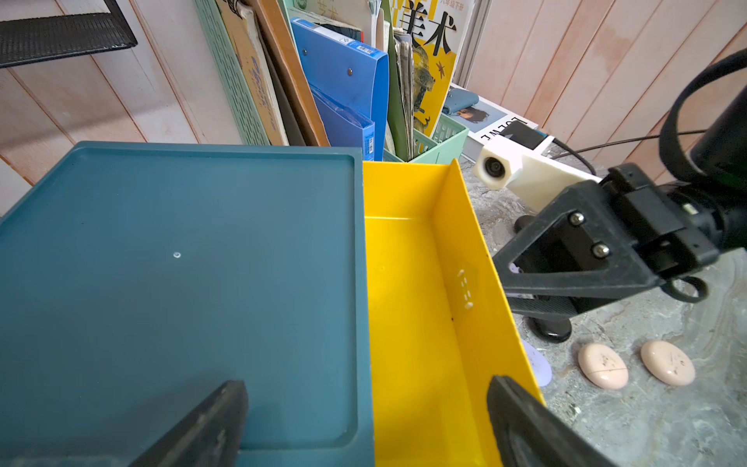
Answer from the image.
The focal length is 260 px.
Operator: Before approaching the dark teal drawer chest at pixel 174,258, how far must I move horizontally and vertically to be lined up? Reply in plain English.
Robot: 4.0 inches left and 0.6 inches up to line up with the dark teal drawer chest at pixel 174,258.
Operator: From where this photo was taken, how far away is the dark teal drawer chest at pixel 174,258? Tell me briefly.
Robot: About 5.5 inches from the camera.
